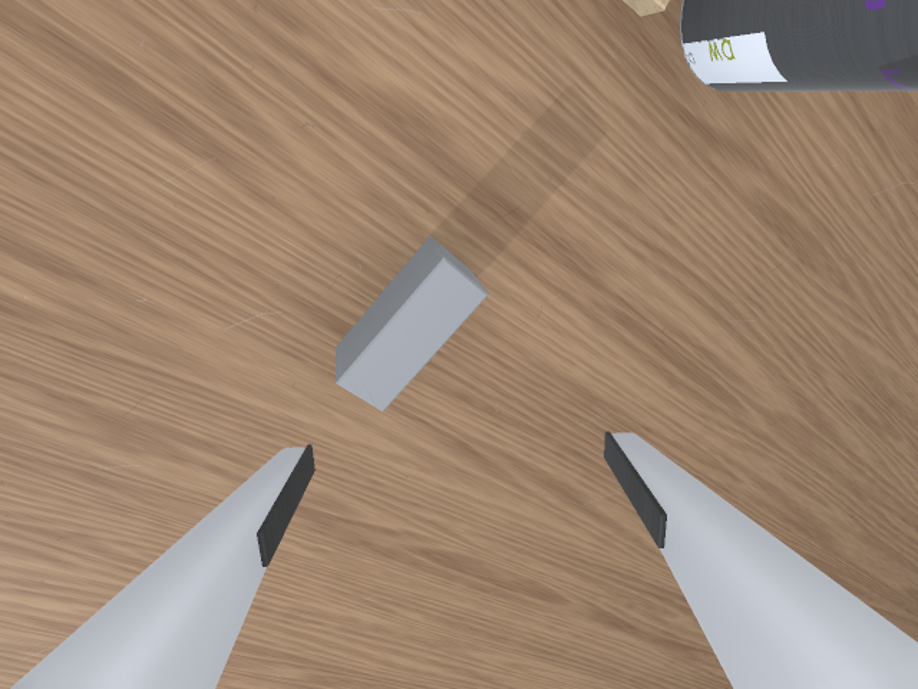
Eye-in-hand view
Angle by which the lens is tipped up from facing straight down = 29°
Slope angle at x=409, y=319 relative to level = 0°
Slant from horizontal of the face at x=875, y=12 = 90°
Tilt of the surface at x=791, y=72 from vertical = 0°
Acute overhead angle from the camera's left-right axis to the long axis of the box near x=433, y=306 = 48°
